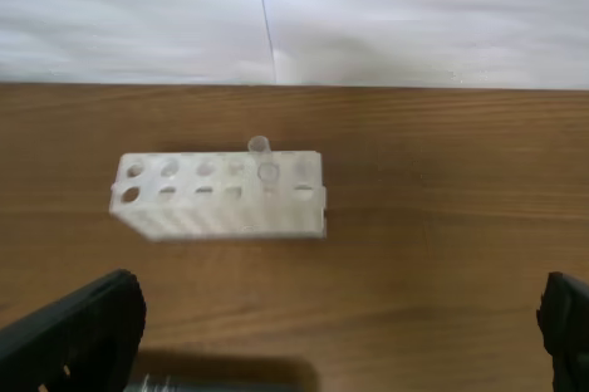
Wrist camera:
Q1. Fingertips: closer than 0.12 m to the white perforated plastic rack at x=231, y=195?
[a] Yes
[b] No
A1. b

